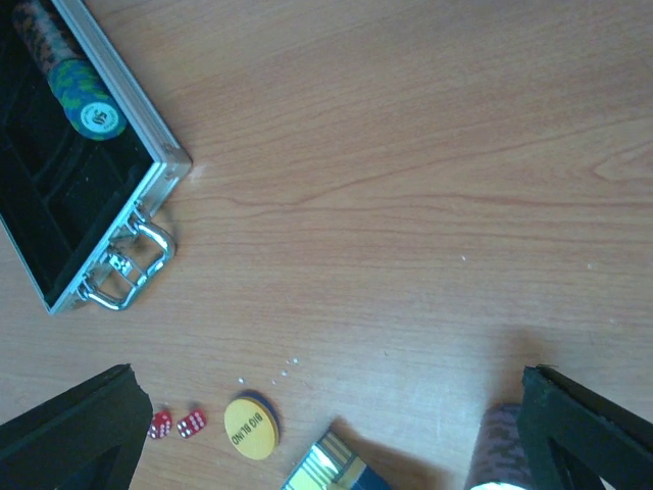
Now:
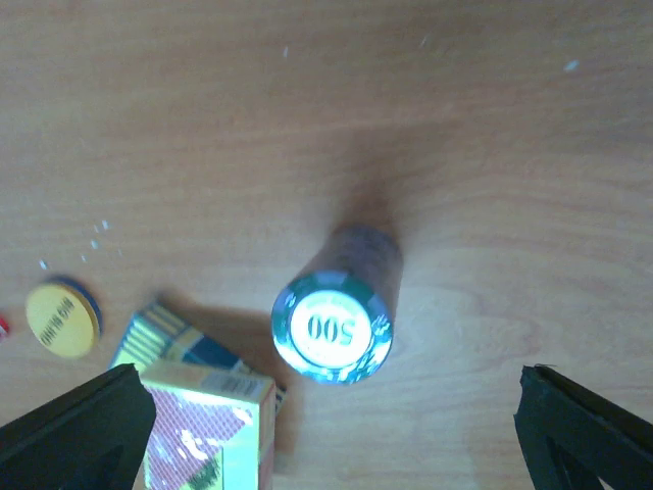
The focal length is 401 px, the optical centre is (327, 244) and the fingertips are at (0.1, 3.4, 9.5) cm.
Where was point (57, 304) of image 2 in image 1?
[250, 416]
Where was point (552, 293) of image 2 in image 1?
out of view
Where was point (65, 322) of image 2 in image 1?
[253, 430]
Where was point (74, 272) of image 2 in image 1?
[265, 390]
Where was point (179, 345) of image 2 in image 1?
[349, 476]
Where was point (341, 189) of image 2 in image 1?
[503, 370]
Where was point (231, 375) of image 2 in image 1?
out of view
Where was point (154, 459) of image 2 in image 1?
out of view
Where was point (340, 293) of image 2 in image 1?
out of view
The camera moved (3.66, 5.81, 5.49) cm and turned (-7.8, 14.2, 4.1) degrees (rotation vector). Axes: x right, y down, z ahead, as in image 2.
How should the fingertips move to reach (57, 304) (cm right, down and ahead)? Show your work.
In image 1: (250, 416)
Lens distortion: small
With the camera's turn undone = (250, 416) rotated by (7.8, -14.2, -4.1) degrees = (158, 374)
Shift in x = 158 − 57 = 101 px
Pixels from centre = 158 − 327 = -169 px
Depth = (focal length × move right − pixels from centre × move ahead) / shift = (401 × 3.66 − (-169) × 5.49) / 101 = (1467.66 − (-927.81)) / 101 = 2395.47 / 101 = 23.7 cm
Right of the camera ≈ -16.1 cm
Down from the camera ≈ 3.6 cm
Offset = (right, down, depth) − fingertips = (-16.1, 3.6, 23.7) − (0.1, 3.4, 9.5) = (-16.2, 0.2, 14.2) cm
Between the fingers? no
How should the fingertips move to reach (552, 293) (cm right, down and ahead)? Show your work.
In image 1: out of view, so can't triangulate
Estimated depth ≈ 17.7 cm
Right of the camera ≈ 10.1 cm
Down from the camera ≈ 2.2 cm
Offset = (right, down, depth) − fingertips = (10.1, 2.2, 17.7) − (0.1, 3.4, 9.5) = (10.0, -1.2, 8.2) cm
Between the fingers? no
